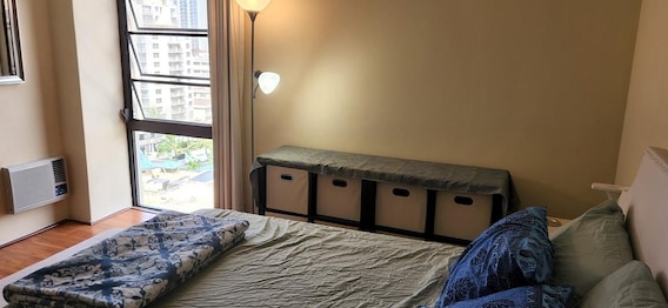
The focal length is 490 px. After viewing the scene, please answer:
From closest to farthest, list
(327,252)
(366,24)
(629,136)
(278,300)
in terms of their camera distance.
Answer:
(278,300), (327,252), (629,136), (366,24)

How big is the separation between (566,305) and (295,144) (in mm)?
2619

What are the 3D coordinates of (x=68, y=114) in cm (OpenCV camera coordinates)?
(-202, -30, 367)

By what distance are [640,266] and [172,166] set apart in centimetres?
362

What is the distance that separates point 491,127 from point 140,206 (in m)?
2.98

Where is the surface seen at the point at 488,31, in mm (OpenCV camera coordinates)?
(956, -761, 3046)

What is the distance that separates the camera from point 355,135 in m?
3.52

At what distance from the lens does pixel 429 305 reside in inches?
65.6

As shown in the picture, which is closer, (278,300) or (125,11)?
(278,300)

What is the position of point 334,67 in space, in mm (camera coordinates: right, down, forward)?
(3, -614, 3465)

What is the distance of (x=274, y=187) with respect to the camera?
3393mm

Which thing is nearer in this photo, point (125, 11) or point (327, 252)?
point (327, 252)

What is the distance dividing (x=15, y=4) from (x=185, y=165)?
1.68 metres

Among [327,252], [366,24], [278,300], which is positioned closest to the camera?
[278,300]

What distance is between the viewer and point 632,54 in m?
2.78

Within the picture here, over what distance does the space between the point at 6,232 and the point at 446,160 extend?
10.2ft

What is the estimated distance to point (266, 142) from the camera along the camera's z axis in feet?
12.5

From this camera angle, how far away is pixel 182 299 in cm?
164

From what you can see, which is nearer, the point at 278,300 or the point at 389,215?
the point at 278,300

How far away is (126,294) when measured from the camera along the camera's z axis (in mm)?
1470

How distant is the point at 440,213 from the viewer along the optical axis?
299 centimetres

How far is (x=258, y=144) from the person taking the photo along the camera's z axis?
3.83 m

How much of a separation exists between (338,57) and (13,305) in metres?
2.48
